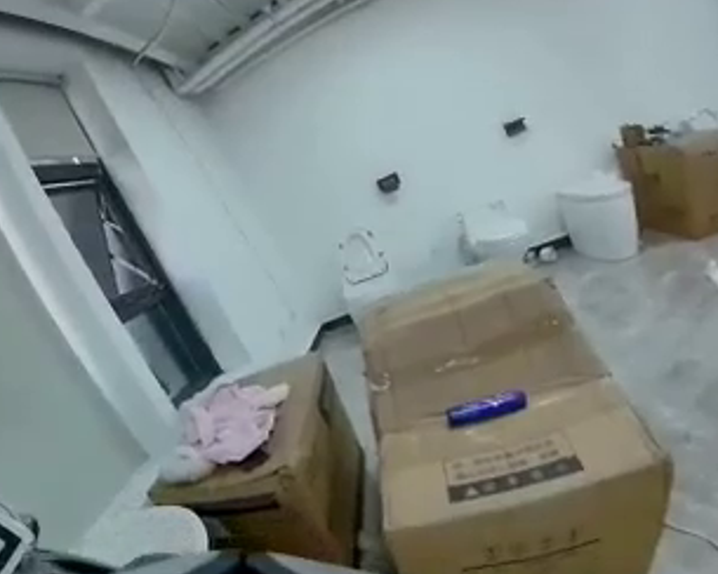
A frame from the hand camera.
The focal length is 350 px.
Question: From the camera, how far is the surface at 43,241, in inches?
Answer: 41.7 inches

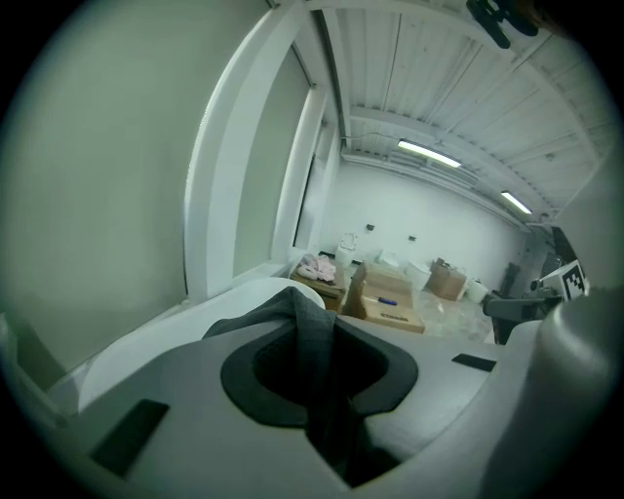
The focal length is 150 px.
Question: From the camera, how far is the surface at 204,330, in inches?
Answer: 23.7 inches

